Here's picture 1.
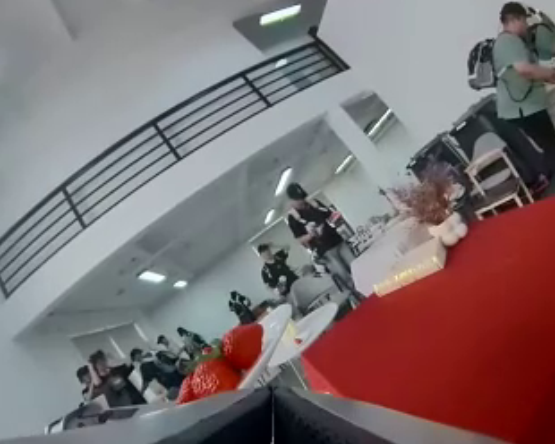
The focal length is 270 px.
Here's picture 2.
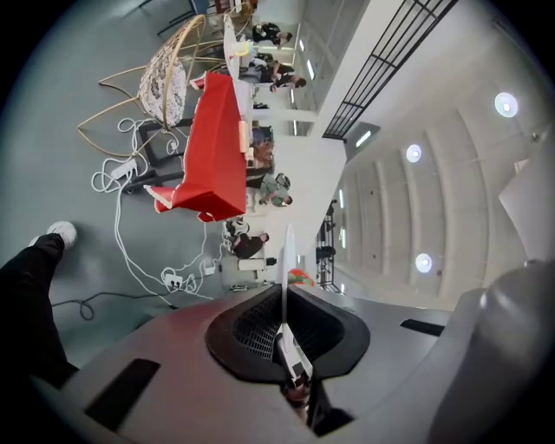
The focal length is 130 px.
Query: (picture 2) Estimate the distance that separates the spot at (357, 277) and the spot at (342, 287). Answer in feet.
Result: Approximately 5.0 ft.
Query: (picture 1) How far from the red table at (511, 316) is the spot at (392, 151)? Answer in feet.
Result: Approximately 23.4 ft.
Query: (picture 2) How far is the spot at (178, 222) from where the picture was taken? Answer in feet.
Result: Approximately 3.7 ft.
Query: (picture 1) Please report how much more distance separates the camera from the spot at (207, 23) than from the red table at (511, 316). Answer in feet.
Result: Approximately 12.2 ft.
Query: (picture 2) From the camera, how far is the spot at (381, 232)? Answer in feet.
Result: Approximately 17.0 ft.
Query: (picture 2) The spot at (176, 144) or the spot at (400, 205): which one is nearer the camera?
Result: The spot at (176, 144).
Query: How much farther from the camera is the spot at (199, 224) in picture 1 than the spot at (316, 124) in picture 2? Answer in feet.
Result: 4.2 ft.
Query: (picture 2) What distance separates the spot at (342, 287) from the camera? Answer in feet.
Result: Approximately 24.2 ft.
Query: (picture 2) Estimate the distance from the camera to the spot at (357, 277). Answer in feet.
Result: Approximately 20.9 ft.
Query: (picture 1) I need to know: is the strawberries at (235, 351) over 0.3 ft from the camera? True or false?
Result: True.
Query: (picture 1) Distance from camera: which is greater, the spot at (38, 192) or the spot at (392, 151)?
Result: The spot at (392, 151).
